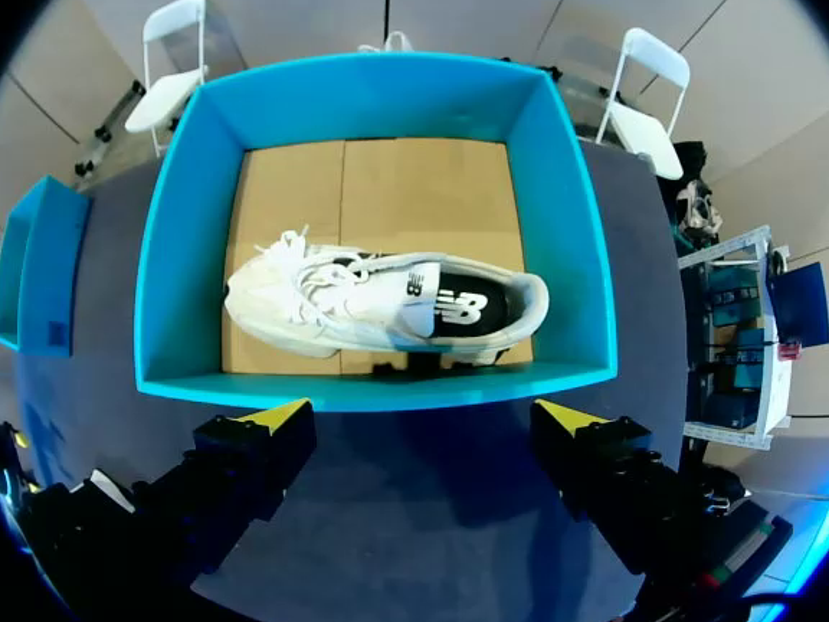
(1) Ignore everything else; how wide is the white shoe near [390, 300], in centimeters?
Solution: 7.3
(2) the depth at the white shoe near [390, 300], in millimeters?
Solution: 212
